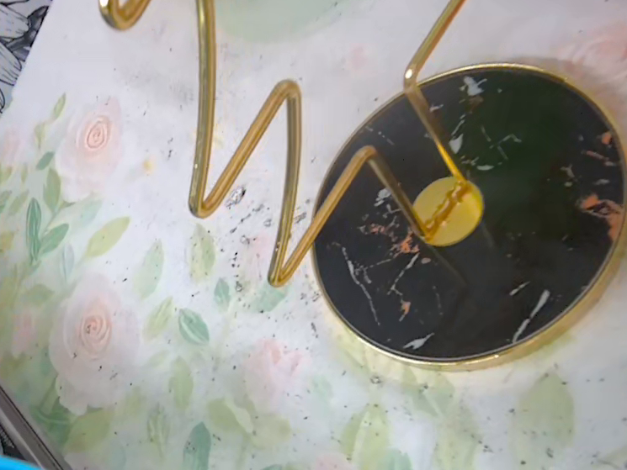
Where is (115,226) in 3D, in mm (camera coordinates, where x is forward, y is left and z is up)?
(473, 173, 7)

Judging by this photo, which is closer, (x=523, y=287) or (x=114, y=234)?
(x=523, y=287)

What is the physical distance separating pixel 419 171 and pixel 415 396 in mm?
117

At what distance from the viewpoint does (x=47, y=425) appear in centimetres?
43.8

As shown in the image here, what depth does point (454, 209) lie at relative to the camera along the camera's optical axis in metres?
0.332

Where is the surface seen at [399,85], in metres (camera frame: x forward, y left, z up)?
(0.395, -0.047, 0.083)

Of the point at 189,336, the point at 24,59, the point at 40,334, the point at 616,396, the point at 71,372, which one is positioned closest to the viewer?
the point at 616,396

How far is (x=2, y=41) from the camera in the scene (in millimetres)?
646

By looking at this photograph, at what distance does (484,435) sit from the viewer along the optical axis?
0.307m

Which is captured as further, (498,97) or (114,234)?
(114,234)

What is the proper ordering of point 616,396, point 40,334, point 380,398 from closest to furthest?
1. point 616,396
2. point 380,398
3. point 40,334

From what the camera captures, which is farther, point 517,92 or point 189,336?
point 189,336

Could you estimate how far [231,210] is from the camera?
16.64 inches

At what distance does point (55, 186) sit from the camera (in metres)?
0.526

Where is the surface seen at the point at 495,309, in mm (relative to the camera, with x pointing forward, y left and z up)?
(306, -84, -37)

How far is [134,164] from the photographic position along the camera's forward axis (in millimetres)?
486

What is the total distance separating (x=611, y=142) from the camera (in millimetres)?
312

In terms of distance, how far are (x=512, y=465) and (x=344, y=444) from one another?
0.086 meters

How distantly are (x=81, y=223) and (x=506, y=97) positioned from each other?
347mm

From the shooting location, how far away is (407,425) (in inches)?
12.70

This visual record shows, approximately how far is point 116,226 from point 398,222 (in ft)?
0.821

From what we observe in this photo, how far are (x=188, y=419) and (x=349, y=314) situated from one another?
5.51 inches

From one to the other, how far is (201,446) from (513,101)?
0.264 meters
